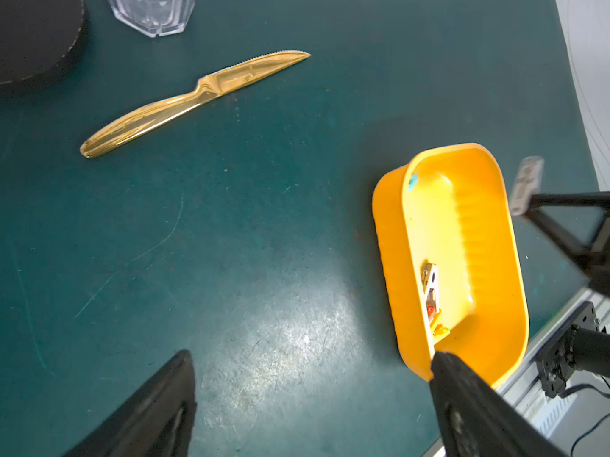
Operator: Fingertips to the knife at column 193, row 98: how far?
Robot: 230 mm
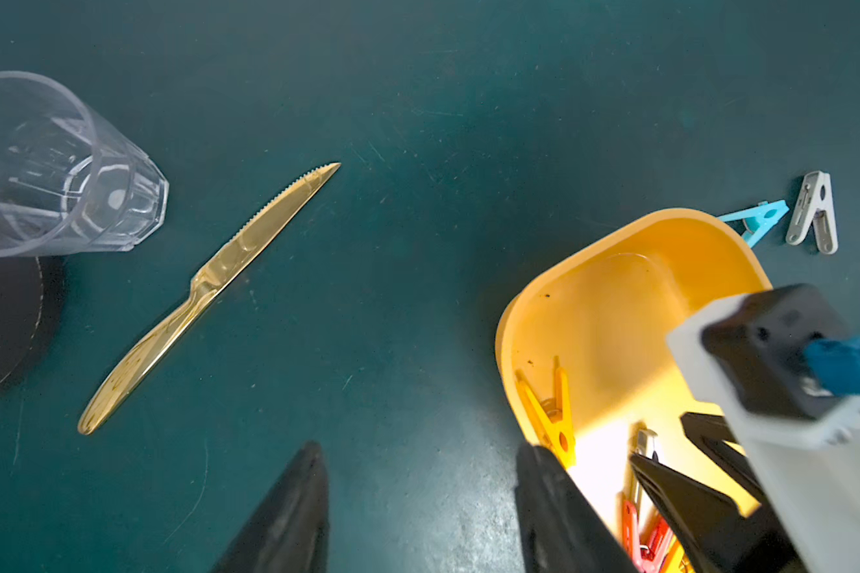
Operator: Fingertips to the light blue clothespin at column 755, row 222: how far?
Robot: 328 mm
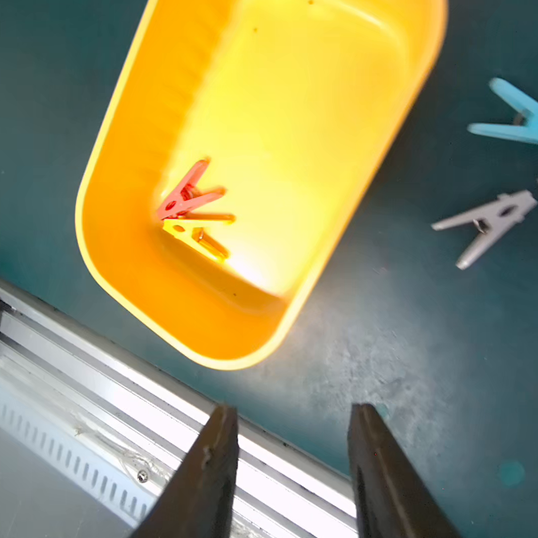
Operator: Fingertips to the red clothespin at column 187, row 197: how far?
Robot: 213 mm
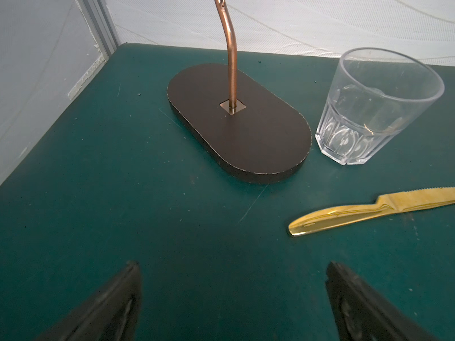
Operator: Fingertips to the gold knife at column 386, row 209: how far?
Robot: 171 mm
